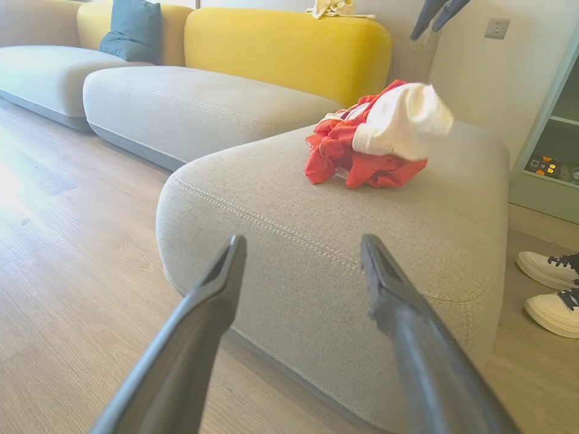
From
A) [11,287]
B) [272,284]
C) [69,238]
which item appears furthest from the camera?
[69,238]

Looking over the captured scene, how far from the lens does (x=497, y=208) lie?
49.5cm

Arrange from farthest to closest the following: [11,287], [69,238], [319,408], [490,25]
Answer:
1. [490,25]
2. [69,238]
3. [11,287]
4. [319,408]

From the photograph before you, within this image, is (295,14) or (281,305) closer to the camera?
(281,305)

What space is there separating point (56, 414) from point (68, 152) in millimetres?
1261

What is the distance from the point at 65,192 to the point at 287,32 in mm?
1091

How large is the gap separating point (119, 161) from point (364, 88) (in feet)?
3.679

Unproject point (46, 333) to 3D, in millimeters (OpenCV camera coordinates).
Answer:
(-495, 237, 624)

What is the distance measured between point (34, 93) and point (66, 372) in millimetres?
1715

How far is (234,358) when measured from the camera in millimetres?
607

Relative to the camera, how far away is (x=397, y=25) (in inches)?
48.09

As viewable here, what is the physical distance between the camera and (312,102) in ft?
3.553

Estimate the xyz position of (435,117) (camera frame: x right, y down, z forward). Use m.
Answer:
(0.191, -0.131, 0.368)

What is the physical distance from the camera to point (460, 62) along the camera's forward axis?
133.4cm

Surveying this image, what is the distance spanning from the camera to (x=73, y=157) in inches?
53.40

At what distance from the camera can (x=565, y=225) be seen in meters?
1.218

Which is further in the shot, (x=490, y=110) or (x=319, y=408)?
(x=490, y=110)

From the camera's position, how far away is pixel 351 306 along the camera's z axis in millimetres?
356

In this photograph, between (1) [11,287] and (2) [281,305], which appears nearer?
(2) [281,305]

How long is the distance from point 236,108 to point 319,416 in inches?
33.17

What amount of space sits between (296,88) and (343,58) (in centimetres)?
25.0

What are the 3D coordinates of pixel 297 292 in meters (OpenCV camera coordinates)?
(0.010, 0.101, 0.398)

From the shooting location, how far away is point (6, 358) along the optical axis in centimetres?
57.1
